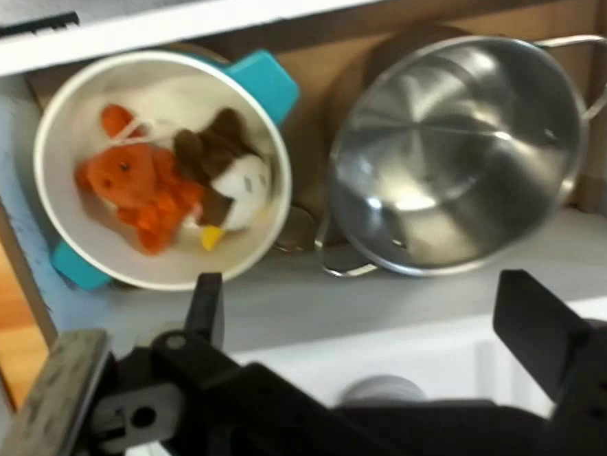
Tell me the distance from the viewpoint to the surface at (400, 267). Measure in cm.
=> 28.6
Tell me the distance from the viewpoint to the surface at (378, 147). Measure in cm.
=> 29.5
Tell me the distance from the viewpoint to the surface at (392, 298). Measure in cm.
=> 27.8
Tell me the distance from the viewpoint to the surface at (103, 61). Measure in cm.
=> 22.3
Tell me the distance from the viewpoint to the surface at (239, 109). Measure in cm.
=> 27.3
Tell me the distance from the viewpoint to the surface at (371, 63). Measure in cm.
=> 29.0
